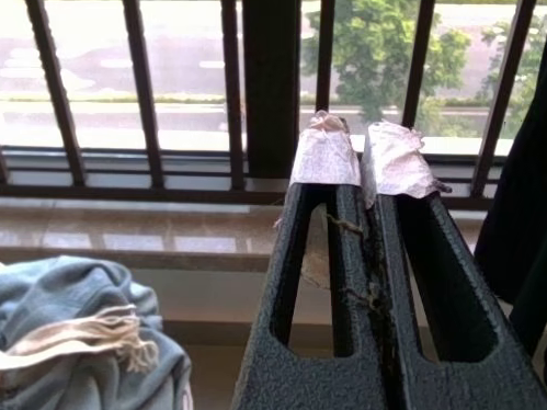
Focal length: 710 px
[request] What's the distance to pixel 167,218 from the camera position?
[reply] Around 51.7 inches.
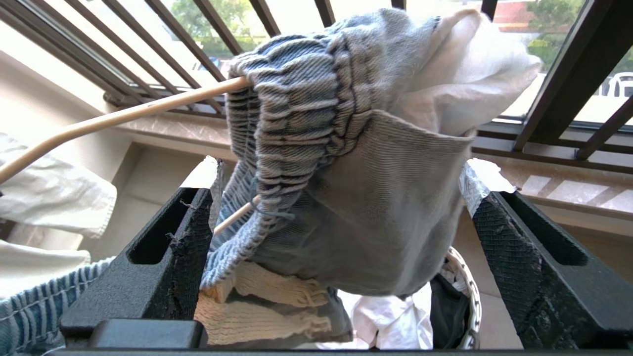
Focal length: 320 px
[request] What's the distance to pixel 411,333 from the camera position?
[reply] Around 24.7 inches.
